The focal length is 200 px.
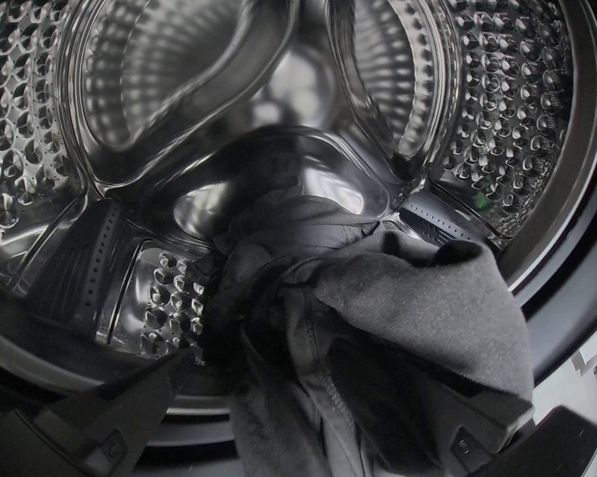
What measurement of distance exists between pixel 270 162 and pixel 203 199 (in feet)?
0.32

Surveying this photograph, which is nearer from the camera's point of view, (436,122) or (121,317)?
(121,317)

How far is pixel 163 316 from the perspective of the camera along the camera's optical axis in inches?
6.81

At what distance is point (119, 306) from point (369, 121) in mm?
338

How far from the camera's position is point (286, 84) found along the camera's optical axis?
0.16 m

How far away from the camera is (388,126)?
236 millimetres

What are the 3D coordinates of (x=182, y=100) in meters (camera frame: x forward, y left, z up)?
(0.147, 0.106, 0.133)

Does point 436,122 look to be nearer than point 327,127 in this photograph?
No

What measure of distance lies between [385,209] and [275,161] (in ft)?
0.69

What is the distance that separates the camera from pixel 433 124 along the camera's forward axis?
0.27 m

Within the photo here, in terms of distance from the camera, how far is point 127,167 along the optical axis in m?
0.17

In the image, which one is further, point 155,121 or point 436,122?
point 436,122

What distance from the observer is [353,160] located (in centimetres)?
24.7

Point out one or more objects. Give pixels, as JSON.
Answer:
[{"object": "drum", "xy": [147, 78]}, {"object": "cloth", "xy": [377, 305]}]

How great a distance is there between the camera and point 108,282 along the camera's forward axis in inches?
5.25

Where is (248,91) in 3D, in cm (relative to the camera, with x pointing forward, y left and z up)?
(15.3, 4.3, 13.4)

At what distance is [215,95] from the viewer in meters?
0.15

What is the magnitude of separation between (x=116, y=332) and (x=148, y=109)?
0.22 m
